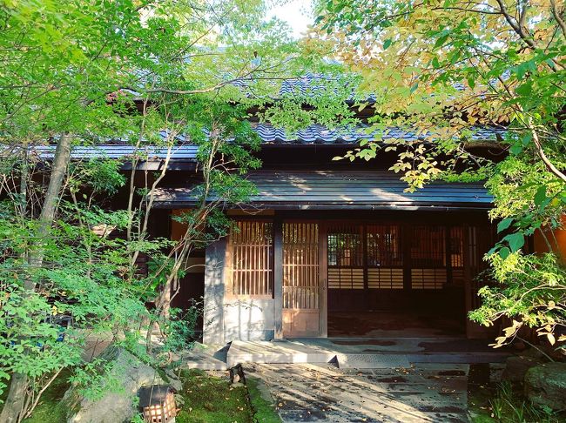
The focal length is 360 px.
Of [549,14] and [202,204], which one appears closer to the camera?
[549,14]

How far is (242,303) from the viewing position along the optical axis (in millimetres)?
7758

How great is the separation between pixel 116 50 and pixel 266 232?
5.72 m

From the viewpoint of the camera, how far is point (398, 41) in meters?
3.45

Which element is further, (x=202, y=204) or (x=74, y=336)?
(x=202, y=204)

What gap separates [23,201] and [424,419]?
218 inches

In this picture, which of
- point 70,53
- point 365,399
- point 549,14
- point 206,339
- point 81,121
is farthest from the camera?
point 206,339

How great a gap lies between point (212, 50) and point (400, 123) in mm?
2917

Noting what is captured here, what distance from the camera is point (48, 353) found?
8.86ft

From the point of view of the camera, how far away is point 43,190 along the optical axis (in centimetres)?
488

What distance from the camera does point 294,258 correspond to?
8203mm

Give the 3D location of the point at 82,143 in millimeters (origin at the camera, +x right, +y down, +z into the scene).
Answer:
(-2598, -885, 4676)

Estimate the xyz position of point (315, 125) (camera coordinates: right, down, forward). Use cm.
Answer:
(77, -202, 851)

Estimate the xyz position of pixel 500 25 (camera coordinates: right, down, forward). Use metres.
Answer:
(2.35, -2.01, 3.90)

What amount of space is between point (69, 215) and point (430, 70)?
416 cm

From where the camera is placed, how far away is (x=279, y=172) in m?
7.96

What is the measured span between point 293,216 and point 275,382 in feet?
11.5

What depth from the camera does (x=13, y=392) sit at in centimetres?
357

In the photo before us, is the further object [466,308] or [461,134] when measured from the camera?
[466,308]

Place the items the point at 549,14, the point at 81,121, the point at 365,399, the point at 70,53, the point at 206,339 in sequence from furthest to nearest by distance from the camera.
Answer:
the point at 206,339
the point at 365,399
the point at 549,14
the point at 81,121
the point at 70,53

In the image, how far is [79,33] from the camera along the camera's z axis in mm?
2268

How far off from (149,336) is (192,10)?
4351 millimetres

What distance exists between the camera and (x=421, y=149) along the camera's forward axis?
181 inches
